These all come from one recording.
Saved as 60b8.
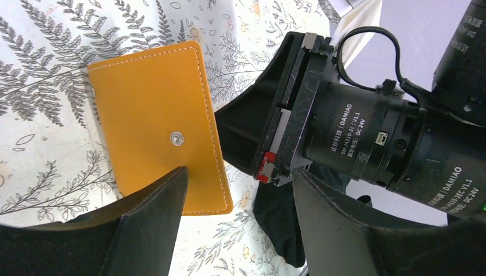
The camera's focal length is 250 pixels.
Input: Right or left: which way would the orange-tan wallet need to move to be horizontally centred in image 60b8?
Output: right
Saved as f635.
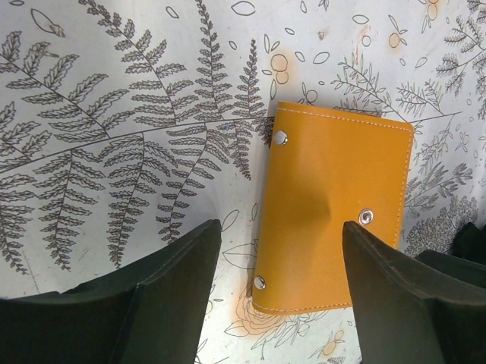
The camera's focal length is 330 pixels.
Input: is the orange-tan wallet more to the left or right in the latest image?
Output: right
